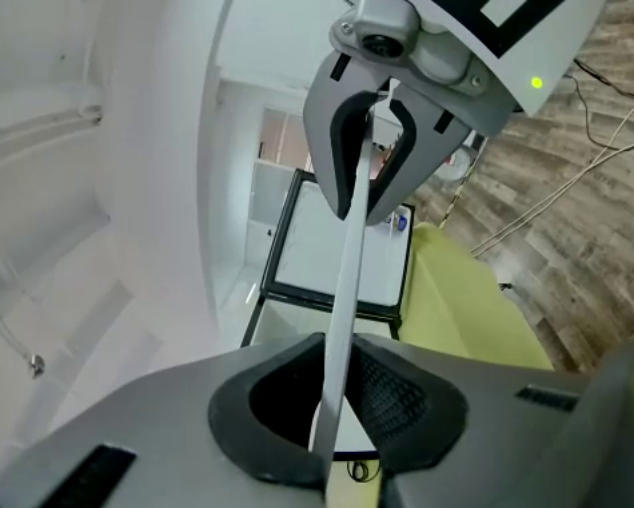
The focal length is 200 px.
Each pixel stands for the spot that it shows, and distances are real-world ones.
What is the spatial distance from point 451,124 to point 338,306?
11.8cm

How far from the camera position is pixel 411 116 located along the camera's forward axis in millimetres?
89

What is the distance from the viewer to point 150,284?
247.1 cm

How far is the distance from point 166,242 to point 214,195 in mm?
1205

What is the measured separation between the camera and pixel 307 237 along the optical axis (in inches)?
25.07

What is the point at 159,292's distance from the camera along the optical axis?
2562mm

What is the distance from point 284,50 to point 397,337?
5.713 feet

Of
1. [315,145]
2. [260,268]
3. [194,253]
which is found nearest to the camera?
[315,145]

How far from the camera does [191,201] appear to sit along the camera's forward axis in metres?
1.69

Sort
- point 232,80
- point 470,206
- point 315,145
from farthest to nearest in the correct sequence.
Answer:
point 232,80 > point 470,206 > point 315,145

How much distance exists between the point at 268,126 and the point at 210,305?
9.799 ft

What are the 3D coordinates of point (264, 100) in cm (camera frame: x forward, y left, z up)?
(263.8, 86.8, 239.3)

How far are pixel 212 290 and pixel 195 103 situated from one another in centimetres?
233.2

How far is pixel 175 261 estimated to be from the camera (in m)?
2.18

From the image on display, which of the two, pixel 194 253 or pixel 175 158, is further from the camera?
pixel 194 253

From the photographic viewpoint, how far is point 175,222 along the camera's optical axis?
184.5cm

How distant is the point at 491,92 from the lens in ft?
0.20

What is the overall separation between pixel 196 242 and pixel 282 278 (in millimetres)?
1826

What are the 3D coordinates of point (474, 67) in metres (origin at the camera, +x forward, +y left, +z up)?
(0.054, -0.072, 0.086)

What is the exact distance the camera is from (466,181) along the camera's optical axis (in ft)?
4.35

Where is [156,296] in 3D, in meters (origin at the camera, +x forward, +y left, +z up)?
(2.629, 2.411, -0.671)

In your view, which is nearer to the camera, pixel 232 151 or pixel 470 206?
pixel 470 206

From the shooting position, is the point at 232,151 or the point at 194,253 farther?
the point at 232,151
